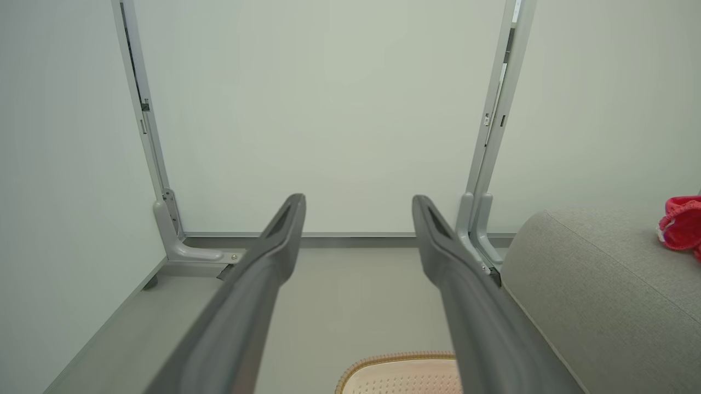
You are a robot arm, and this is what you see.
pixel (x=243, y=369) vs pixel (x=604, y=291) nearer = pixel (x=243, y=369)
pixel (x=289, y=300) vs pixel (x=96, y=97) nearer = pixel (x=96, y=97)
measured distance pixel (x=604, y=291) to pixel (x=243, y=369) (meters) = 0.59
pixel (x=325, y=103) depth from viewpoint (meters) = 0.75
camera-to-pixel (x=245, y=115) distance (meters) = 0.74
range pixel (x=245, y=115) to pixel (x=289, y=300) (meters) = 0.53
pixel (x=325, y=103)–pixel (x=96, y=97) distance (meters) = 0.50
